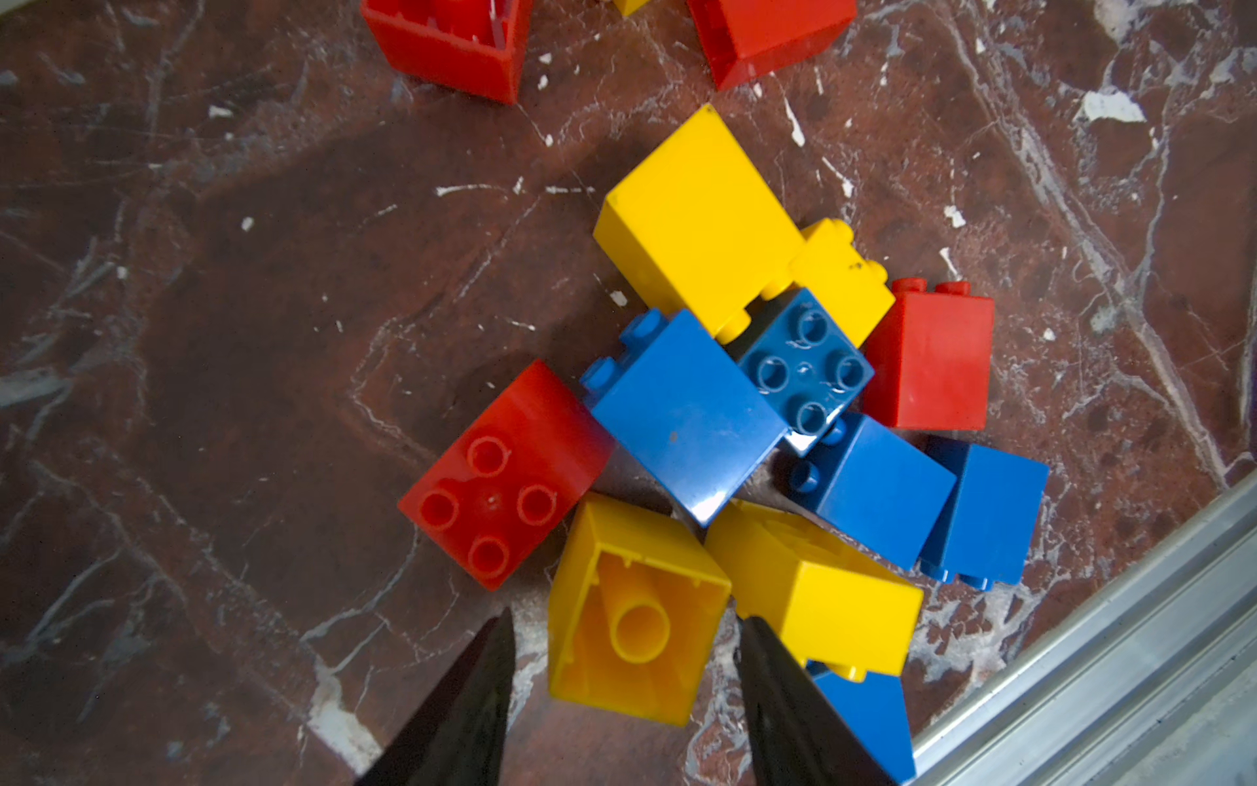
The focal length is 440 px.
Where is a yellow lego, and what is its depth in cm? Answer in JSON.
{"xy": [844, 280], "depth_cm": 12.5}
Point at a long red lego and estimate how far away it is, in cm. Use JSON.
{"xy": [521, 465], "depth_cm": 10.7}
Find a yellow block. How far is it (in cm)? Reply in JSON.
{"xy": [639, 593], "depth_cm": 9.6}
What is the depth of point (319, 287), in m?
0.12
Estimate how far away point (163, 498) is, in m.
0.11
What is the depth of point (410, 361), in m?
0.12
